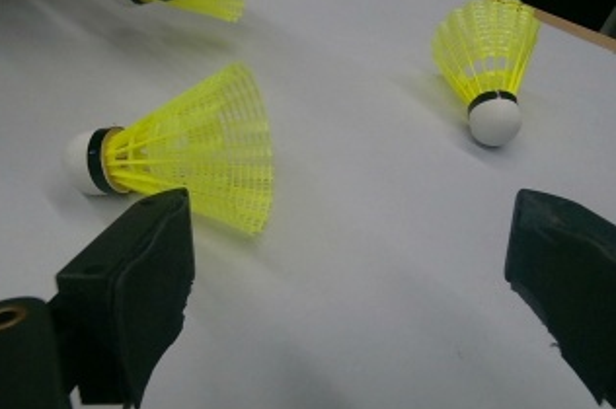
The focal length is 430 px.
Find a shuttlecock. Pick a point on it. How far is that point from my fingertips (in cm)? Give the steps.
Where the fingertips would meet: at (346, 209), depth ≈ 11.2 cm
Shuttlecock: at (484, 39), depth ≈ 23.9 cm
Forward = object depth − fingertip depth = 23.9 − 11.2 = 12.7 cm
Right of the fingertips ≈ 8.8 cm
Down from the fingertips ≈ -8.9 cm
Distance = √(forward² + right² + down²) = √(12.7² + 8.8² + (-8.9)²) = 17.8 cm
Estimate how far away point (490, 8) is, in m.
0.240
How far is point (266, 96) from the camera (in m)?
0.244
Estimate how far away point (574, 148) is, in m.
0.248
